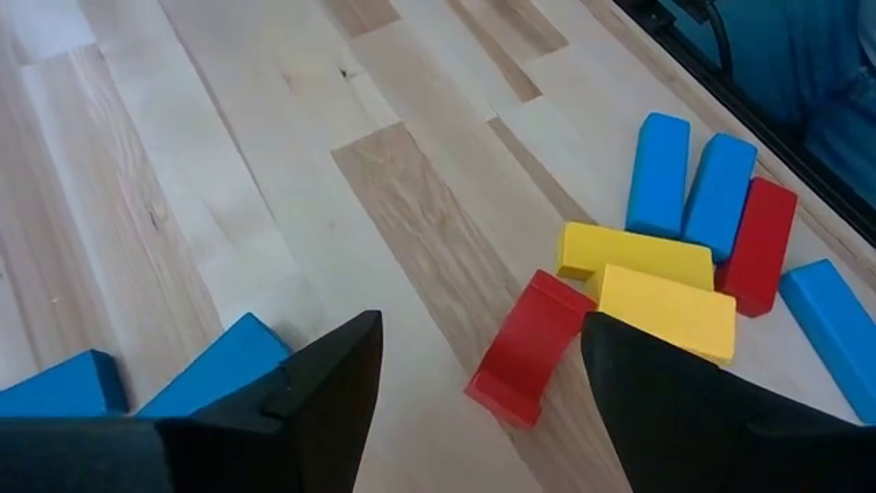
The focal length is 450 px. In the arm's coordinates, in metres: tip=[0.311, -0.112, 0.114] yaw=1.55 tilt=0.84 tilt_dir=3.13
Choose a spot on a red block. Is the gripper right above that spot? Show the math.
Red block: pixel (527, 347)
Where the gripper would land: (470, 391)
Offset right in the picture ≈ 0.028 m
Offset up in the picture ≈ 0.022 m
Picture right, in the arm's axes = (cos(yaw), sin(yaw)) = (cos(1.55), sin(1.55)) = (0.021, 1.000)
Picture up, in the arm's axes = (-sin(yaw), cos(yaw)) = (-1.000, 0.021)
Move = offset right * picture right + offset up * picture up = 0.028 * (0.021, 1.000) + 0.022 * (-1.000, 0.021) = (-0.021, 0.028) m
Goal = tip + move = (0.311, -0.112) + (-0.021, 0.028) = (0.290, -0.084) m
Length of the move = sqrt((-0.021)^2 + 0.028^2) = 0.035 m
Lined up (within 0.02 m)? 0.035 >= 0.02, so no
